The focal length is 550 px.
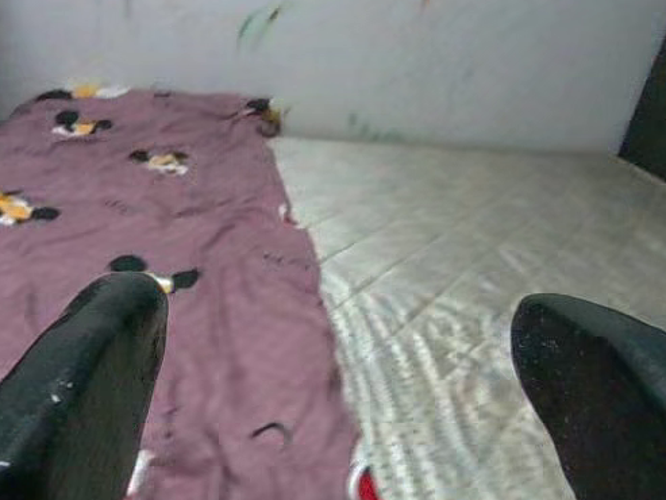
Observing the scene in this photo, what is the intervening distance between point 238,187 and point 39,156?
0.405 m

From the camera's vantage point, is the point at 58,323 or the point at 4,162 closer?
the point at 58,323

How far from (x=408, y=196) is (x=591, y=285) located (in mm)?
430

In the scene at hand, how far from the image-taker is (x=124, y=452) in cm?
8.1

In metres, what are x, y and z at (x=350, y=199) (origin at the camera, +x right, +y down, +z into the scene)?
(0.036, -0.108, 1.187)

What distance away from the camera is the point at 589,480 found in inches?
3.11

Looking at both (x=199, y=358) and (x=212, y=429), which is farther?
(x=199, y=358)

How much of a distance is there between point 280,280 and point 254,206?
0.808 feet

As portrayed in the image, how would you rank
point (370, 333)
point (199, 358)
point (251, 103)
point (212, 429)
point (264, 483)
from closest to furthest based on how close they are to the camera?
point (264, 483), point (212, 429), point (199, 358), point (370, 333), point (251, 103)

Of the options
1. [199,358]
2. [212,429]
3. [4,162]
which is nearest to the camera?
[212,429]

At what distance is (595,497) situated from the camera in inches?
3.06

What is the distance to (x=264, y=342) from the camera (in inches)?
26.69

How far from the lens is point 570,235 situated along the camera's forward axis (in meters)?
1.178

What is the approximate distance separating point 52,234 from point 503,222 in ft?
2.867

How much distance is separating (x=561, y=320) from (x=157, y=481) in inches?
17.36

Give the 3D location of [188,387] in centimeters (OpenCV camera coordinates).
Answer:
(-15.8, 15.0, 58.8)

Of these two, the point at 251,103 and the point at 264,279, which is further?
the point at 251,103

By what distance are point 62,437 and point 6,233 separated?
924 mm

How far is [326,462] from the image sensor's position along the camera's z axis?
523 mm

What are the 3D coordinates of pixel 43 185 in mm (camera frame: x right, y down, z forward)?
(-529, -117, 984)

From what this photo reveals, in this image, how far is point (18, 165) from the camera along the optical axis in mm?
1038

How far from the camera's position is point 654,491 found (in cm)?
6.5

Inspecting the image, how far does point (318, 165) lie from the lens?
134.1 cm
